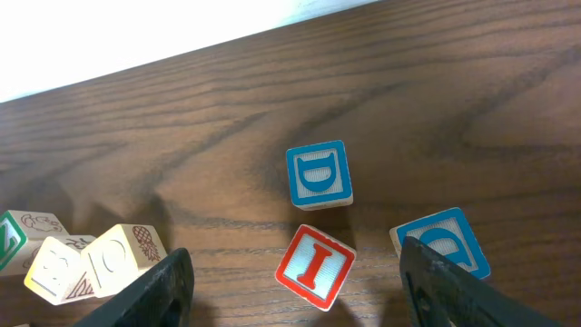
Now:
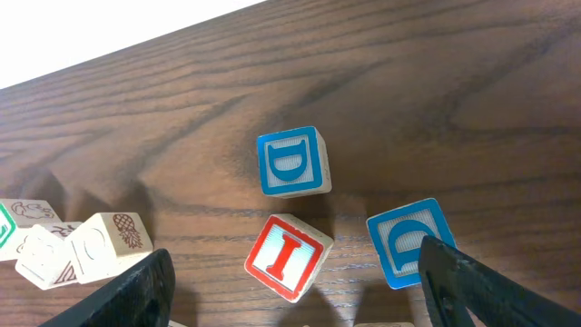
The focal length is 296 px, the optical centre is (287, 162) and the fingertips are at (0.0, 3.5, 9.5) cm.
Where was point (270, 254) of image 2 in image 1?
[301, 263]
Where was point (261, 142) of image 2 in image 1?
[291, 154]
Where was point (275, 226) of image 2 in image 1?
[305, 235]
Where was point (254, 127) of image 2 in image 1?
[276, 142]
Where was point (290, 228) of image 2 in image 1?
[320, 237]
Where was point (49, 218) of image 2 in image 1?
[57, 231]
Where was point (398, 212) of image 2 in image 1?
[425, 220]
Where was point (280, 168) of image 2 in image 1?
[310, 179]
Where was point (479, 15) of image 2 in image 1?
[484, 46]
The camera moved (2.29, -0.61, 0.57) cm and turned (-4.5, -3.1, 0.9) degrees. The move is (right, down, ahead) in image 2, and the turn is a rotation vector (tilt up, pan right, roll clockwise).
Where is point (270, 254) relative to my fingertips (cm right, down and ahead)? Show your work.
Match in image 1: (301, 263)
Lens distortion: small
With the camera's turn undone = (301, 263) rotated by (4.5, 3.1, -0.9) degrees = (318, 238)
Disparity in x = 318 - 270 = 48 px
Pixels from centre = 318 - 287 = 31 px
Depth = (focal length * move right - pixels from centre * move ahead) / disparity = (296 * 2.29 - 31 * 0.57) / 48 = (677.84 - 17.67) / 48 = 660.17 / 48 = 13.8 cm
Right of the camera = (x - centre x) * depth / focal length = (270 - 287) * 13.8 / 296 = -0.8 cm
Down from the camera = (y - centre y) * depth / focal length = (254 - 162) * 13.8 / 296 = 4.3 cm
Offset = (right, down, depth) - fingertips = (-0.8, 4.3, 13.8) - (0.0, 3.5, 9.5) = (-0.8, 0.8, 4.3) cm
Between the fingers? no
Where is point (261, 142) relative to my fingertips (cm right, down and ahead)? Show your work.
Match in image 1: (291, 154)
Lens distortion: small
With the camera's turn undone = (291, 154) rotated by (4.5, 3.1, -0.9) degrees = (307, 130)
Disparity in x = 307 - 261 = 46 px
Pixels from centre = 307 - 287 = 20 px
Depth = (focal length * move right - pixels from centre * move ahead) / disparity = (296 * 2.29 - 20 * 0.57) / 46 = (677.84 - 11.4) / 46 = 666.44 / 46 = 14.5 cm
Right of the camera = (x - centre x) * depth / focal length = (261 - 287) * 14.5 / 296 = -1.3 cm
Down from the camera = (y - centre y) * depth / focal length = (142 - 162) * 14.5 / 296 = -1.0 cm
Offset = (right, down, depth) - fingertips = (-1.3, -1.0, 14.5) - (0.0, 3.5, 9.5) = (-1.3, -4.5, 5.0) cm
Between the fingers? no
